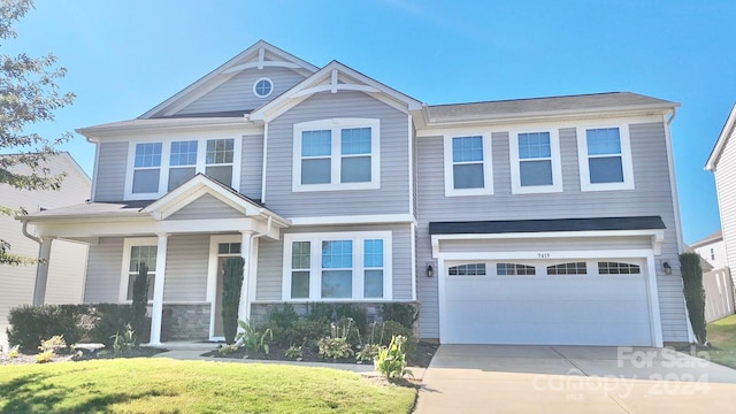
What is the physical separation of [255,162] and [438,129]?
199 inches

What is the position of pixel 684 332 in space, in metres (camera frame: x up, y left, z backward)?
(-2.98, -7.49, -11.26)

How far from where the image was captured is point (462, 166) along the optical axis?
12789 millimetres

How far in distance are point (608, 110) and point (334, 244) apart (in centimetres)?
772

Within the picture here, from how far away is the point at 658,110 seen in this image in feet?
39.1

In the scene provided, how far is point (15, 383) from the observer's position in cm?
651

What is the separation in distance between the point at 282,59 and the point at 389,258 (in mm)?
7029

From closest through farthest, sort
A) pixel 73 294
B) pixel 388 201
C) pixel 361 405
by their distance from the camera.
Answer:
pixel 361 405 < pixel 388 201 < pixel 73 294

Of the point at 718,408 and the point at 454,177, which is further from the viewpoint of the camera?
the point at 454,177

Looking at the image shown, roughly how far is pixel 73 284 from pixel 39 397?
1595 cm

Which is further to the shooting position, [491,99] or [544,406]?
[491,99]

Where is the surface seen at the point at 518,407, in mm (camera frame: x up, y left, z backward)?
(-2463, -1842, -5848)

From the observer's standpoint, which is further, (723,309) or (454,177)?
(723,309)

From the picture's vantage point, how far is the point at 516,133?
12.6 metres

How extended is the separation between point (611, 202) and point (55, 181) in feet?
40.2

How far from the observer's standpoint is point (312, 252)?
1191 centimetres

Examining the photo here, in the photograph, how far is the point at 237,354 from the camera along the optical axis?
9453 mm

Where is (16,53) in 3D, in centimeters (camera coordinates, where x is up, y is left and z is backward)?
(263, 601, -816)

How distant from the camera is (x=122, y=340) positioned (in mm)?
10078

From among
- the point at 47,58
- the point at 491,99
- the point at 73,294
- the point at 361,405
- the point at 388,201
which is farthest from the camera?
the point at 73,294

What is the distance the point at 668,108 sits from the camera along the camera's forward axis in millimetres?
11828

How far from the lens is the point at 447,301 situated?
12.3 metres

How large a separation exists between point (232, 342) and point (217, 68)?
840cm
